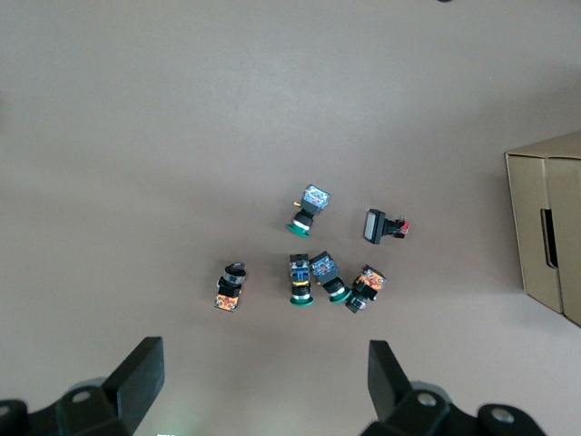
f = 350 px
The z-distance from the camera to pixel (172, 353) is 61.2 cm.
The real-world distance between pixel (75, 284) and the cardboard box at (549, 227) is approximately 73.2 cm.
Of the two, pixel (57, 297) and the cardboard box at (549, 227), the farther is pixel (57, 297).
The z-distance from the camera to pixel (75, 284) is 58.4 cm.
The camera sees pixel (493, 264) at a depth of 58.2 cm.
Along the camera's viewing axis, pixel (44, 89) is 52.0 cm out.
